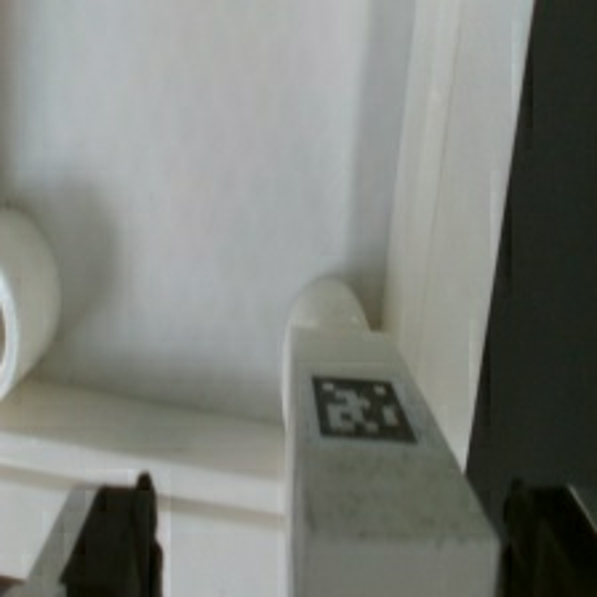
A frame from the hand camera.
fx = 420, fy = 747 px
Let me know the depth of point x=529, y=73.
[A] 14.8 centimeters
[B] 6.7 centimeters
A

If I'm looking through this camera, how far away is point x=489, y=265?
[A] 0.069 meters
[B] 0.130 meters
B

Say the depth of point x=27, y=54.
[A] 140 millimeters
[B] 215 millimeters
A

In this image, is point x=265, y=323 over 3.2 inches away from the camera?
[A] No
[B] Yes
B

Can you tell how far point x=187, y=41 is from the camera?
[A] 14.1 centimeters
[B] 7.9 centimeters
A

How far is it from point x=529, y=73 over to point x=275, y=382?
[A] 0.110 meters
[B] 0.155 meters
A

